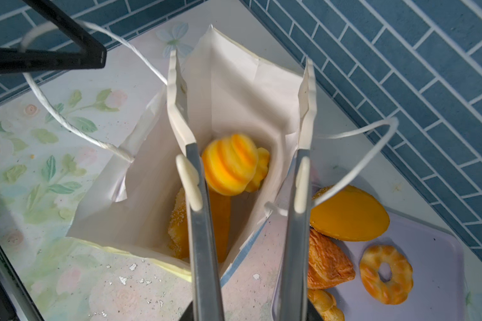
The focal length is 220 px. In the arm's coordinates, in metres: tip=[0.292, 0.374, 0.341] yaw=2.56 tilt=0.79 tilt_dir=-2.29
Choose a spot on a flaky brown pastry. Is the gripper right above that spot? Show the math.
Flaky brown pastry: at (331, 267)
Where the gripper would land: (220, 273)
Gap right in the image ≈ 0.187 m
Gap up in the image ≈ 0.009 m
Image right, in the arm's axes = (cos(yaw), sin(yaw)) = (cos(2.56), sin(2.56)) = (-0.836, 0.549)
Image up, in the arm's axes = (-sin(yaw), cos(yaw)) = (-0.549, -0.836)
Move = gap right × image right + gap up × image up = 0.187 × (-0.836, 0.549) + 0.009 × (-0.549, -0.836) = (-0.161, 0.095) m
New position = tip + move = (0.292, 0.374) + (-0.161, 0.095) = (0.131, 0.469) m
Length of the move = √((-0.161)² + 0.095²) = 0.187 m
Lined up (within 0.02 m)? 0.187 ≥ 0.02, so no
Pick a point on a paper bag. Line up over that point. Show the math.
Paper bag: at (242, 93)
Where the gripper would land: (220, 273)
Gap right in the image ≈ 0.011 m
Gap up in the image ≈ 0.184 m
Image right, in the arm's axes = (cos(yaw), sin(yaw)) = (cos(2.56), sin(2.56)) = (-0.836, 0.549)
Image up, in the arm's axes = (-sin(yaw), cos(yaw)) = (-0.549, -0.836)
Move = gap right × image right + gap up × image up = 0.011 × (-0.836, 0.549) + 0.184 × (-0.549, -0.836) = (-0.110, -0.148) m
New position = tip + move = (0.292, 0.374) + (-0.110, -0.148) = (0.182, 0.226) m
Length of the move = √((-0.110)² + (-0.148)²) = 0.184 m
Already lined up (within 0.02 m)? 0.184 ≥ 0.02, so no
